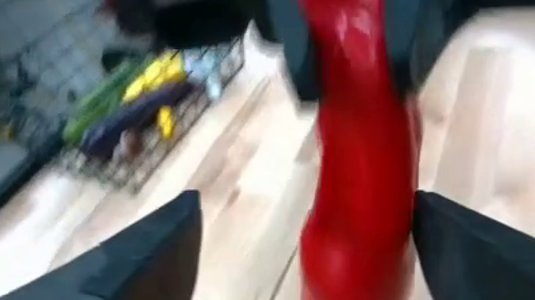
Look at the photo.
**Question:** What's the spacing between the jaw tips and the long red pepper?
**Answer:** 0.017 metres.

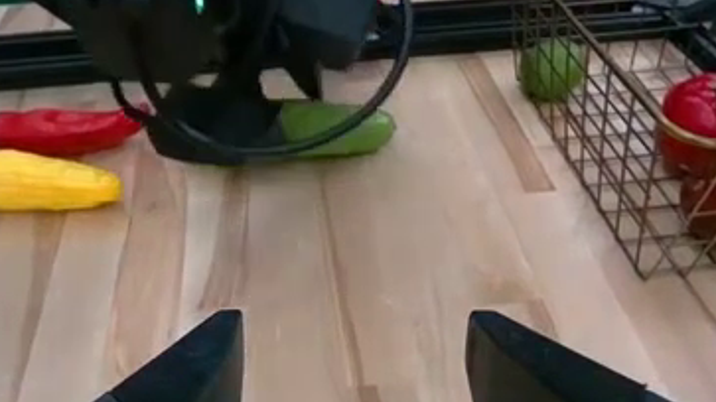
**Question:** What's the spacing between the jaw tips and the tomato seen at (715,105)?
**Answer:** 0.418 metres.

